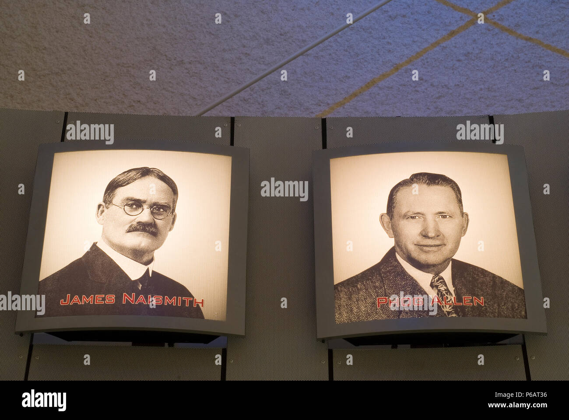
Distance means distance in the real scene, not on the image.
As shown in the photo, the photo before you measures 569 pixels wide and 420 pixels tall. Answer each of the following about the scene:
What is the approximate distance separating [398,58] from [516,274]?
5.51 feet

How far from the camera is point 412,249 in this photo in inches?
73.6

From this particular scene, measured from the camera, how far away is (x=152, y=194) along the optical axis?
194 cm

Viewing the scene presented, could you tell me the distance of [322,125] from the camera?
7.27 feet

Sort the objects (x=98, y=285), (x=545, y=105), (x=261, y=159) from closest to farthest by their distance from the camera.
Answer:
(x=98, y=285) < (x=261, y=159) < (x=545, y=105)

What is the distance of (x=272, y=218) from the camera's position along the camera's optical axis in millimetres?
2074

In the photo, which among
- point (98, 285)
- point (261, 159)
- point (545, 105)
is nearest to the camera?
point (98, 285)

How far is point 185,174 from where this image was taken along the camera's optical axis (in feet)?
6.51

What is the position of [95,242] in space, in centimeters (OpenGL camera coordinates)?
(-62, -11, -188)

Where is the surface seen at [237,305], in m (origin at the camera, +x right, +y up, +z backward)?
(-0.15, -0.31, -1.83)

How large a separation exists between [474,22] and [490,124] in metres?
1.32

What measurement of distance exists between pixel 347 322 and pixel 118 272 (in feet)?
2.46

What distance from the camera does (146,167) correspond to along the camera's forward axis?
198 cm

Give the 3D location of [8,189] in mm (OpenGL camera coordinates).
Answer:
(-1004, 74, -2074)

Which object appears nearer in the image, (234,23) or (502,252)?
(502,252)

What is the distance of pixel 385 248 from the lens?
1.89m

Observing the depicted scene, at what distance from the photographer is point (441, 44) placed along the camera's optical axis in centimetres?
317

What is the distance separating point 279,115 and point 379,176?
1153 millimetres

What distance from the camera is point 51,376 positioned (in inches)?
71.7

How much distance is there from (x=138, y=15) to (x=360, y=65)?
128 centimetres

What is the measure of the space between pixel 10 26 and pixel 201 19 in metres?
1.06

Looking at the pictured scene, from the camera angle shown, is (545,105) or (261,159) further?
(545,105)

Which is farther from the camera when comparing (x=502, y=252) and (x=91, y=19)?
(x=91, y=19)
